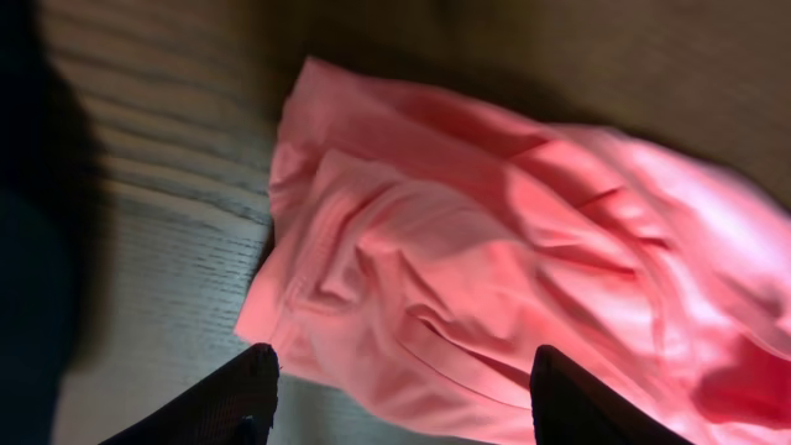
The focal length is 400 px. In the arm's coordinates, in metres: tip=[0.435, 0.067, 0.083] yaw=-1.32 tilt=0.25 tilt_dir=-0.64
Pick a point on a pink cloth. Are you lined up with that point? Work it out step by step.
Pink cloth: pixel (467, 224)
Going straight down, the gripper lands at: (364, 262)
Offset right in the image ≈ 0.041 m
Offset up in the image ≈ 0.014 m
Image right, in the arm's axes = (cos(yaw), sin(yaw)) = (cos(-1.32), sin(-1.32)) = (0.248, -0.969)
Image up, in the arm's axes = (-sin(yaw), cos(yaw)) = (0.969, 0.248)
Move = offset right × image right + offset up × image up = 0.041 × (0.248, -0.969) + 0.014 × (0.969, 0.248) = (0.024, -0.036) m
Goal = tip + move = (0.435, 0.067) + (0.024, -0.036) = (0.459, 0.031) m
Distance to move = √(0.024² + (-0.036)²) = 0.043 m
Lined up (within 0.02 m)? 0.043 ≥ 0.02, so no
